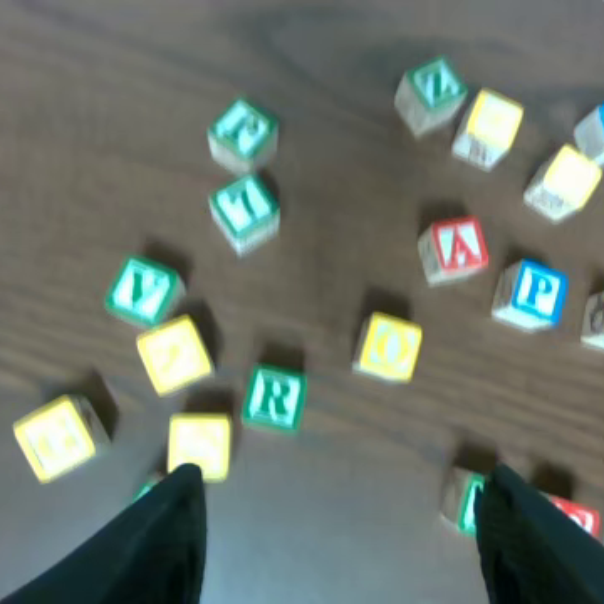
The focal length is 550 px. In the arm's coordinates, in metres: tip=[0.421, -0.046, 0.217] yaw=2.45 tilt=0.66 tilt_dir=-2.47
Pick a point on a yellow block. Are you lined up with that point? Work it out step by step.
Yellow block: at (171, 346)
Going straight down, the gripper lands at: (273, 434)
Error right in the picture ≈ -0.055 m
Error up in the picture ≈ 0.046 m
Picture right, in the arm's axes = (cos(yaw), sin(yaw)) = (cos(2.45), sin(2.45)) = (-0.770, 0.638)
Picture up, in the arm's axes = (-sin(yaw), cos(yaw)) = (-0.638, -0.770)
Move = error right * picture right + error up * picture up = -0.055 * (-0.770, 0.638) + 0.046 * (-0.638, -0.770) = (0.013, -0.071) m
Target = tip + move = (0.421, -0.046) + (0.013, -0.071) = (0.434, -0.117) m
Length of the move = sqrt(0.013^2 + (-0.071)^2) = 0.072 m
Lined up (within 0.02 m)? 0.072 >= 0.02, so no
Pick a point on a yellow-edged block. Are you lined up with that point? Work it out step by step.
Yellow-edged block: at (388, 353)
Going straight down, the gripper lands at: (273, 434)
Error right in the picture ≈ 0.060 m
Error up in the picture ≈ 0.045 m
Picture right, in the arm's axes = (cos(yaw), sin(yaw)) = (cos(2.45), sin(2.45)) = (-0.770, 0.638)
Picture up, in the arm's axes = (-sin(yaw), cos(yaw)) = (-0.638, -0.770)
Move = error right * picture right + error up * picture up = 0.060 * (-0.770, 0.638) + 0.045 * (-0.638, -0.770) = (-0.075, 0.004) m
Target = tip + move = (0.421, -0.046) + (-0.075, 0.004) = (0.346, -0.042) m
Length of the move = sqrt((-0.075)^2 + 0.004^2) = 0.075 m
Lined up (within 0.02 m)? 0.075 >= 0.02, so no
